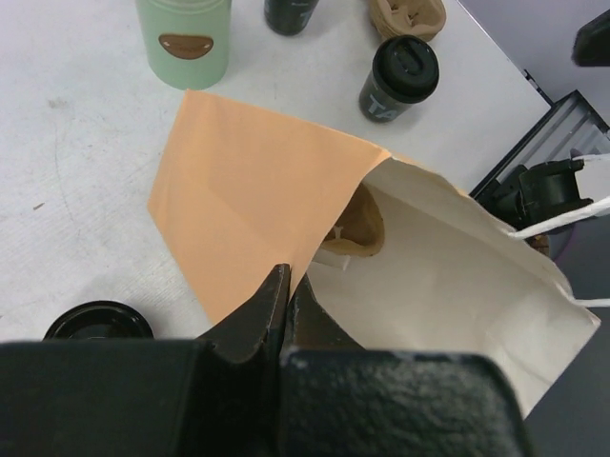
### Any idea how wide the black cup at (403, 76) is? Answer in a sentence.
To grasp the black cup at (403, 76), the gripper must open about 7.8 centimeters.

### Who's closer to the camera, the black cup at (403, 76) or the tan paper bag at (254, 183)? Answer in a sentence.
When the black cup at (403, 76) and the tan paper bag at (254, 183) are compared by distance to the camera, the closer is the tan paper bag.

